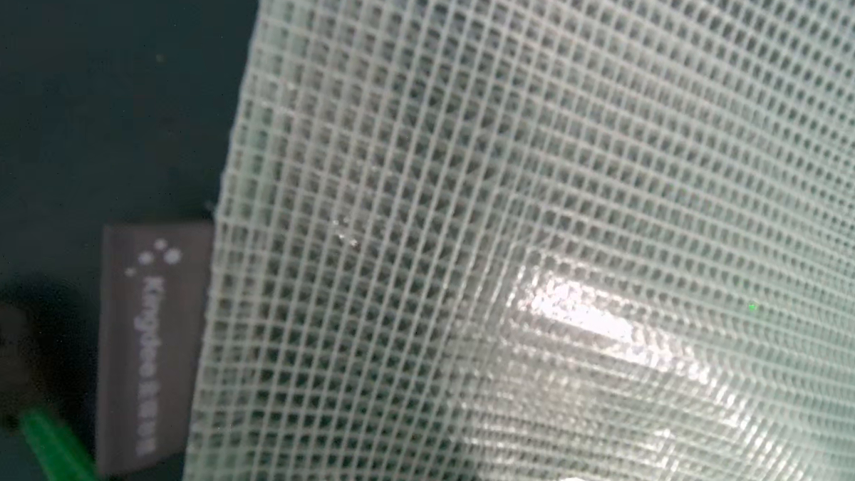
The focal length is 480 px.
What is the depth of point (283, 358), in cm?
7.9
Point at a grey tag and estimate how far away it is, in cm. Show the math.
Position in the image: (154, 258)
Opposite edges: (150, 465), (158, 225)
Apparent size = √((158 − 150)² + (465 − 225)²) = 240 px
Real size ≈ 3.6 cm
Depth = focal length × real size ÷ apparent size = 480 × 3.6 ÷ 240 = 7.2 cm
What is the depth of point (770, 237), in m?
0.09
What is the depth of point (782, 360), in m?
0.10
